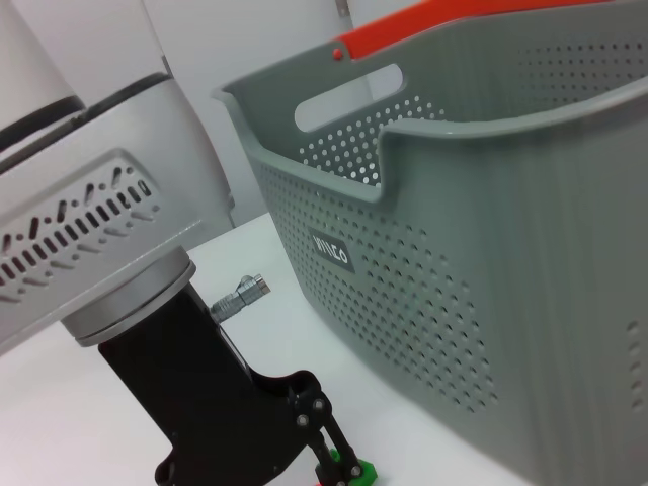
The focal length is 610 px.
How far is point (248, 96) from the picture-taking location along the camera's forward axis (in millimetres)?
489

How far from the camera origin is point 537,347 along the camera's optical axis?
243 mm

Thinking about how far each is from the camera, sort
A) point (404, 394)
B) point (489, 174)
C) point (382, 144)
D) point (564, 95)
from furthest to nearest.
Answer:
point (564, 95) > point (404, 394) > point (382, 144) > point (489, 174)

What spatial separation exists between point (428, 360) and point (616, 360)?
0.101 metres

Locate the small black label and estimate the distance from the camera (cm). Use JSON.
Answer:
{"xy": [332, 251], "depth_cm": 37.2}

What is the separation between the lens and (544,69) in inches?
19.56

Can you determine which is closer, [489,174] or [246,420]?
[489,174]

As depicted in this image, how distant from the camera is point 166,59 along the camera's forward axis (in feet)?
2.458

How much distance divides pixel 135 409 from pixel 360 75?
332mm

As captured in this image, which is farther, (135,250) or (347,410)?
(347,410)

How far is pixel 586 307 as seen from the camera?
0.753 ft

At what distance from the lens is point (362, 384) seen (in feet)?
1.373

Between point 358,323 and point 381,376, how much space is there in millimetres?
48

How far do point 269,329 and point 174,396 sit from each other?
26.5 cm

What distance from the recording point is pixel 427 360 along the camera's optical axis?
325 mm

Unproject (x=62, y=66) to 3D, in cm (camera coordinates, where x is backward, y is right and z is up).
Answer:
(-71.3, -30.8, 20.7)

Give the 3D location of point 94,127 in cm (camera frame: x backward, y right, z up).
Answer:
(-20.1, -7.7, 3.9)

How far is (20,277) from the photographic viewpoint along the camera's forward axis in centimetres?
20.6

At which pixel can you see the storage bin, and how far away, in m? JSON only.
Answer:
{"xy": [486, 294], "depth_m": 0.247}
